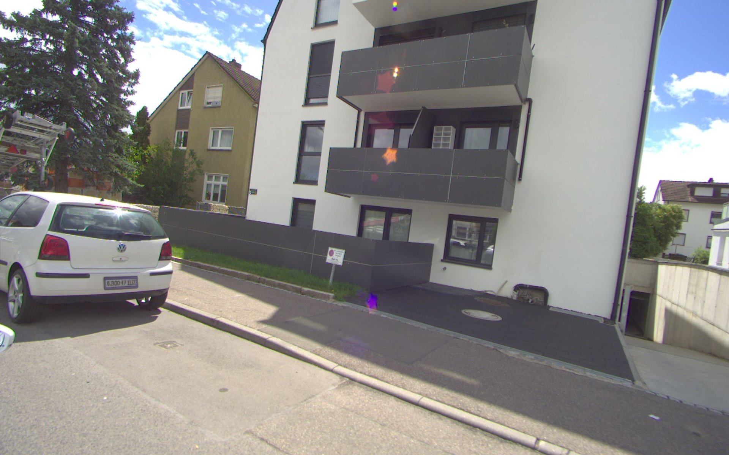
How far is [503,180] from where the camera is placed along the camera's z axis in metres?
8.79

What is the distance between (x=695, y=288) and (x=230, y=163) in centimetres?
2355

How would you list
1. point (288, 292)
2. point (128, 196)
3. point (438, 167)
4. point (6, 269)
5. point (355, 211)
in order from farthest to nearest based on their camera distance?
point (128, 196), point (355, 211), point (438, 167), point (288, 292), point (6, 269)

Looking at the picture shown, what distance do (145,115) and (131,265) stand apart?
24.9 meters

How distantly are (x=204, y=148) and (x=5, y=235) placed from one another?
21205 mm

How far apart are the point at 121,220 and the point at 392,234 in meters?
8.06

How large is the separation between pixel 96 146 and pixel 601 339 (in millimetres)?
19418

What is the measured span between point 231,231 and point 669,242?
43.1 meters

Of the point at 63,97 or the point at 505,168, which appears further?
the point at 63,97

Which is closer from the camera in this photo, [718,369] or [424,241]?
[718,369]

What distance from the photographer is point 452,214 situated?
11.0 meters

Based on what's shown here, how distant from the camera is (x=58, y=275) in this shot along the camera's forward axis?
13.5 ft

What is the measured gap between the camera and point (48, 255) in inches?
159

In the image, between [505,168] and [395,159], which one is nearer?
[505,168]

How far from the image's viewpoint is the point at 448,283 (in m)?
11.0

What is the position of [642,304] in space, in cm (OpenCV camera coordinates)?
(1933, 451, 2619)

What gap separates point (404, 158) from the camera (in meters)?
10.1

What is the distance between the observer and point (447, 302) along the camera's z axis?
8.43 meters

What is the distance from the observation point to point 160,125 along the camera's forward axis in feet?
87.8

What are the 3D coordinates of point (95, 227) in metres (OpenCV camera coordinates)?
(-3.89, -0.14, 5.39)

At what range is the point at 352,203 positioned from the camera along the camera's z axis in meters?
12.8

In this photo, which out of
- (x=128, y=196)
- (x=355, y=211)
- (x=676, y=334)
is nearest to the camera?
(x=355, y=211)

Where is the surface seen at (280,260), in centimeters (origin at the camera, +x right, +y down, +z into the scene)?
(-215, 56, 945)
